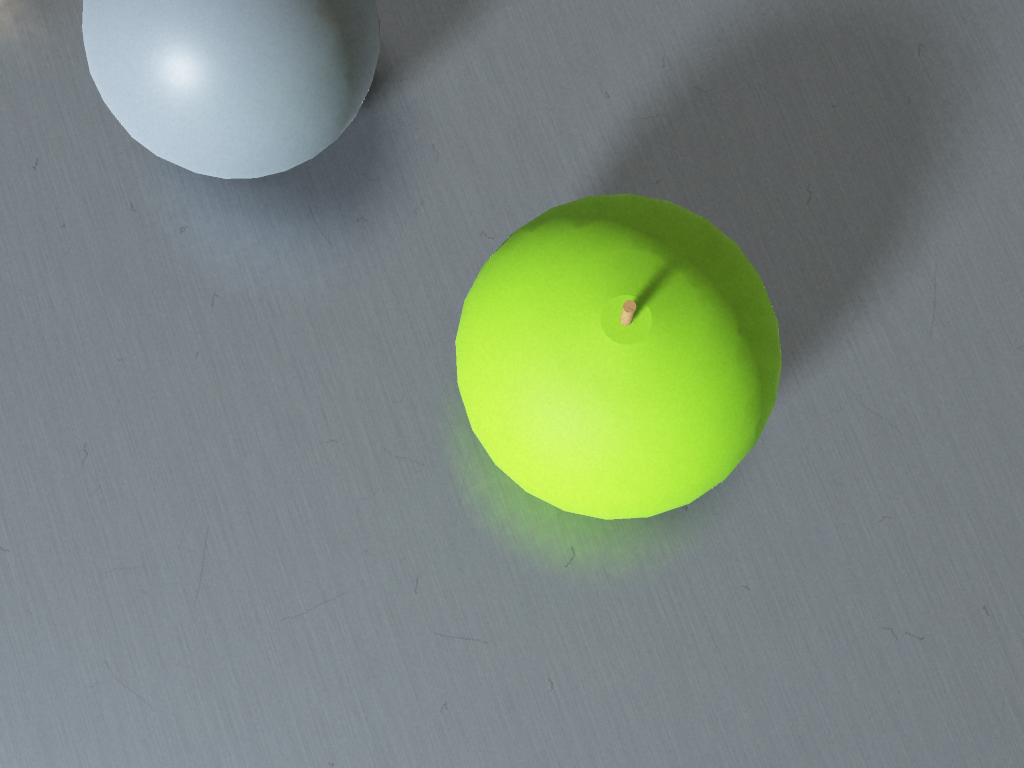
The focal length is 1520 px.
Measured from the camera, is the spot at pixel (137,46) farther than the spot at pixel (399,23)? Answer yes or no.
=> no
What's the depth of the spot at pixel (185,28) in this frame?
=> around 31.5 cm
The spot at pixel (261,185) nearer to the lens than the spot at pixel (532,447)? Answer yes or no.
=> no
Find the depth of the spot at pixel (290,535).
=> around 35.6 cm
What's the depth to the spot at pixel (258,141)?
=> around 33.1 cm
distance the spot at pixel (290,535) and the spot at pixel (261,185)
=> around 8.7 cm
